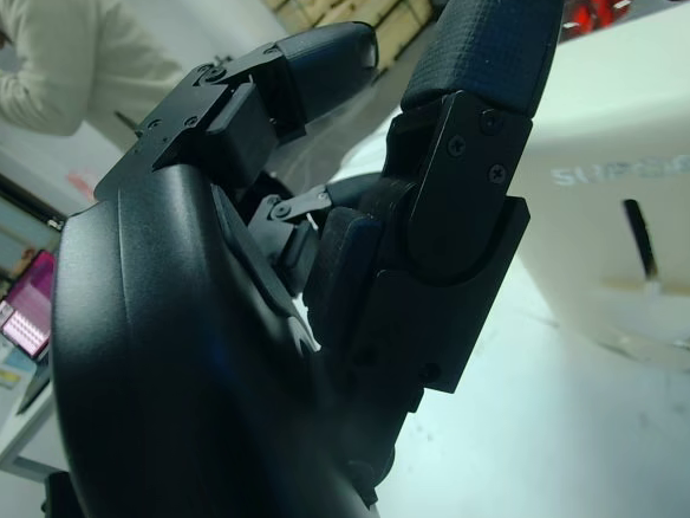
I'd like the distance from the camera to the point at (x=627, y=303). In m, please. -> 0.136 m, roughly.
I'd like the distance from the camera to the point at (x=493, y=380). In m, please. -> 0.222 m, roughly.
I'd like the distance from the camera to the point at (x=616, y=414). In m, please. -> 0.174 m, roughly.
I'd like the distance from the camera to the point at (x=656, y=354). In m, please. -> 0.145 m, roughly.
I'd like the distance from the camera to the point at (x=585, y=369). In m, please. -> 0.194 m, roughly.
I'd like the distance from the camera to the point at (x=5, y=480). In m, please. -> 0.899 m, roughly.
